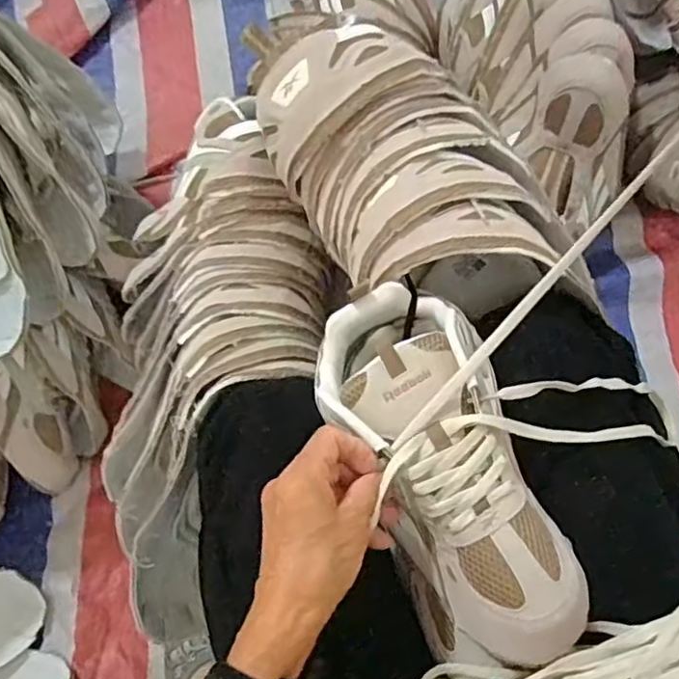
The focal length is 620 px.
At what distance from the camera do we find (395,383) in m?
0.40

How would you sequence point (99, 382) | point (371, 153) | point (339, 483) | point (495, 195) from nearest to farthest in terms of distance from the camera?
point (339, 483), point (495, 195), point (371, 153), point (99, 382)

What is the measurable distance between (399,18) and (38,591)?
769 millimetres

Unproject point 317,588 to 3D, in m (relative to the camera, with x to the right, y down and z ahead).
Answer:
(-0.010, 0.128, 0.312)

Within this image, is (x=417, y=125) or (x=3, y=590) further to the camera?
(x=3, y=590)

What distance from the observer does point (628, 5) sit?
2.553 feet

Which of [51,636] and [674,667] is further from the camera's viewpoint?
[51,636]

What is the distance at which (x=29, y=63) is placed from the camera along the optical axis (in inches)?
27.41

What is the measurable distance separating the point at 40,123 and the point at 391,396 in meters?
0.49

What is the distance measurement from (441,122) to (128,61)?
63.6 cm

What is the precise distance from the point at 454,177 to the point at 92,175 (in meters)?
0.44

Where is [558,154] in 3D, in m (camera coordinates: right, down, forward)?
(0.244, -0.201, 0.683)

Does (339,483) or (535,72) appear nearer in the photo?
(339,483)

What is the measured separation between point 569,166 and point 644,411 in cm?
31.5

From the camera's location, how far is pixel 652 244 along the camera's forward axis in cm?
78.7

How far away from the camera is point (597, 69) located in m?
0.64

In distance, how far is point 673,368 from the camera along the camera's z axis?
742mm

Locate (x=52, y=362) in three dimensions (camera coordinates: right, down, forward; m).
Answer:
(-0.296, 0.027, 0.687)

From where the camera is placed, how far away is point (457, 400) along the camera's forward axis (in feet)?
1.27

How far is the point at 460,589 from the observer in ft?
1.21

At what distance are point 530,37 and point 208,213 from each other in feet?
1.41

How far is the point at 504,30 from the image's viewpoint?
2.439 feet

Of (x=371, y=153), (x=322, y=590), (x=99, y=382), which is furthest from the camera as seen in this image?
(x=99, y=382)
